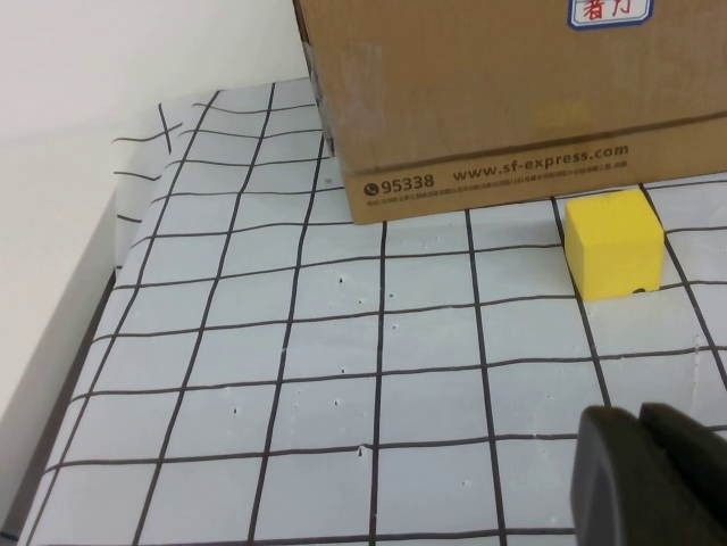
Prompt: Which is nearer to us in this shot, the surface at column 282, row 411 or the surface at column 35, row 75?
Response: surface at column 282, row 411

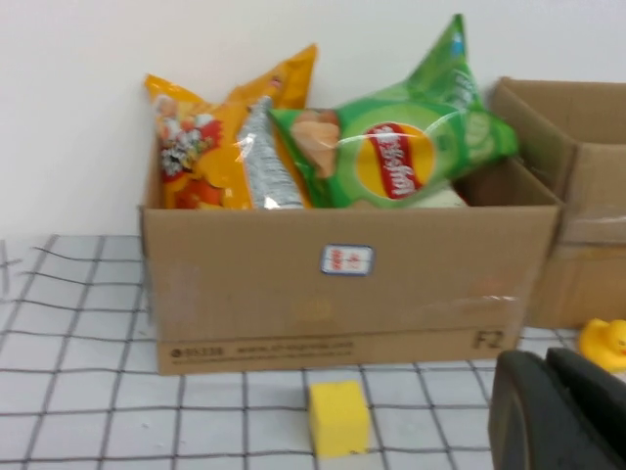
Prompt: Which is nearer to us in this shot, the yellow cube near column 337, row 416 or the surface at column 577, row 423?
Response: surface at column 577, row 423

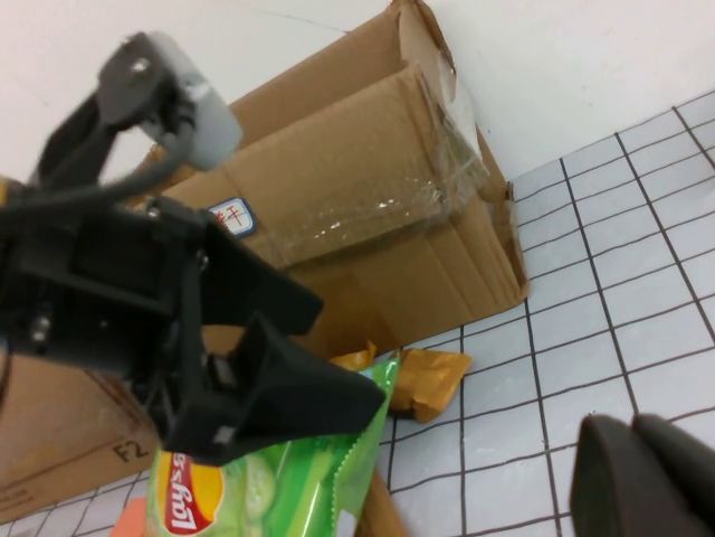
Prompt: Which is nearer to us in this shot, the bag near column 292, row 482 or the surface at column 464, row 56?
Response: bag near column 292, row 482

